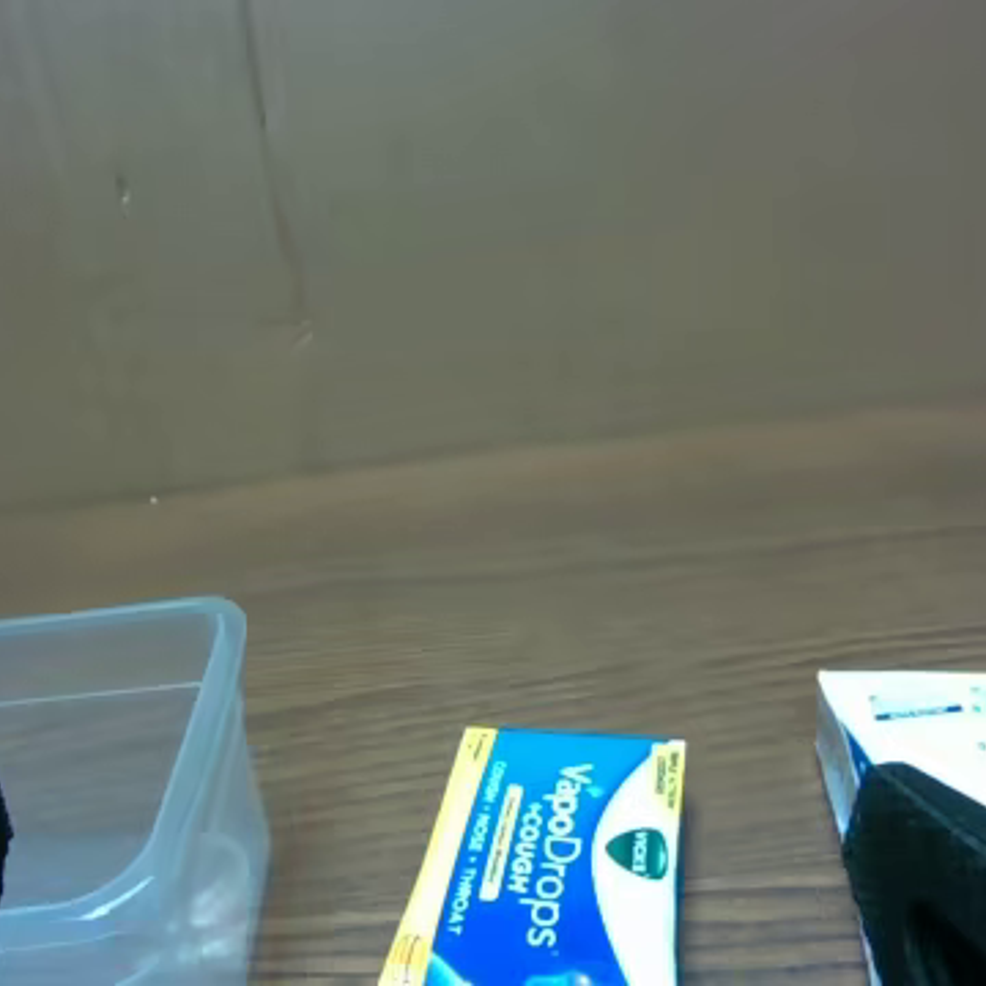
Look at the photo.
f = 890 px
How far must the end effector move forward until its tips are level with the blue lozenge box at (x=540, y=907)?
approx. 11.2 centimeters
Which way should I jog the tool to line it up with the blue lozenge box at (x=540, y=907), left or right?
right
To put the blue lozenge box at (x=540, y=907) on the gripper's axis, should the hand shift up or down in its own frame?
down
